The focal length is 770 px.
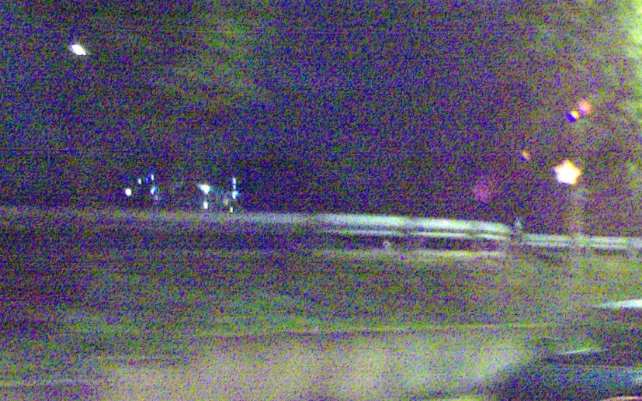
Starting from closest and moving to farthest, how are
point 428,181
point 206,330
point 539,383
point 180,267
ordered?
1. point 539,383
2. point 206,330
3. point 180,267
4. point 428,181

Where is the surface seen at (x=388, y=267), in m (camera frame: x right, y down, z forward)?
(1.09, 1.03, 12.20)

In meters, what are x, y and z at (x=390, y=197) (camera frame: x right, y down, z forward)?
(6.53, -0.21, 72.62)

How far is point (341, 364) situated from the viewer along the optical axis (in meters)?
8.89

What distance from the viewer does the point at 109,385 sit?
7083 mm

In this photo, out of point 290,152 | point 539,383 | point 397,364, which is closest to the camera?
point 539,383

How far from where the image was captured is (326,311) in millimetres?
9783

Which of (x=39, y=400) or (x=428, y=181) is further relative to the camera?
(x=428, y=181)

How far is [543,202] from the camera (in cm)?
6940

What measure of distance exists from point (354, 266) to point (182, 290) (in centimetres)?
333

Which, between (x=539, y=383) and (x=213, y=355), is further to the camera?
(x=213, y=355)

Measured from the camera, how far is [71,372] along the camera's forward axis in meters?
7.12

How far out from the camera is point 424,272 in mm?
12214

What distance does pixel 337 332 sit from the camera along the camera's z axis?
8874 millimetres

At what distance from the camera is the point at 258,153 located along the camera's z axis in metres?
75.3

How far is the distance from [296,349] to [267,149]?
7060 cm

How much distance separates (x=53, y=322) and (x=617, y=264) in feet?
50.3

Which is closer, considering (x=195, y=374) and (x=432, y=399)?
(x=195, y=374)

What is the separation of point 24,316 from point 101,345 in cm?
98

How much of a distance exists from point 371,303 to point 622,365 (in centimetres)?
491

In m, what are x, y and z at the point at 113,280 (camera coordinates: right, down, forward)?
(-2.47, 0.93, 9.27)

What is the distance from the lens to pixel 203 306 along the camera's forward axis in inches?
357

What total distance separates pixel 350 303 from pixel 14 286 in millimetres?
4099
